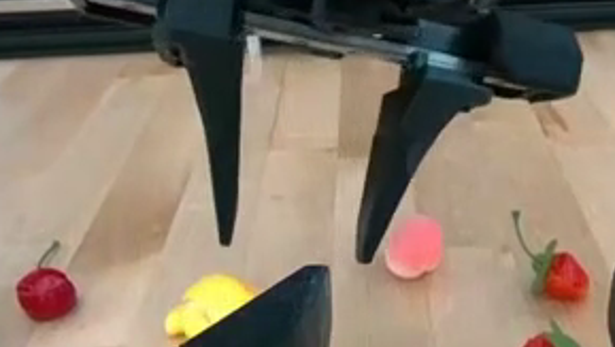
between pixel (513, 248) and pixel (245, 9) which is further from camera
Reply in plain English.
Answer: In terms of distance to the camera, between pixel (513, 248) and pixel (245, 9) the larger belongs to pixel (513, 248).
Estimate depth: pixel (588, 201). I need it in metres. Reply in plain English.
Answer: The distance between the lens and pixel (588, 201) is 0.386 m.
I'd like the distance from the camera to pixel (333, 152). I need it in metres. Reply in plain English.
Answer: Relative to the camera, pixel (333, 152) sits at a depth of 0.464 m.
Distance of pixel (245, 9) relative to pixel (560, 335)? I need it in metres. Reply in plain English.
Answer: Straight-line distance, pixel (560, 335) to pixel (245, 9): 0.181 m.
am i right that pixel (560, 335) is further from camera than pixel (305, 296)
Answer: Yes.
Checking: how far is pixel (324, 45) from my camera right now? I need it in metres. Reply in plain English.
Answer: In camera coordinates, pixel (324, 45) has a depth of 0.264 m.
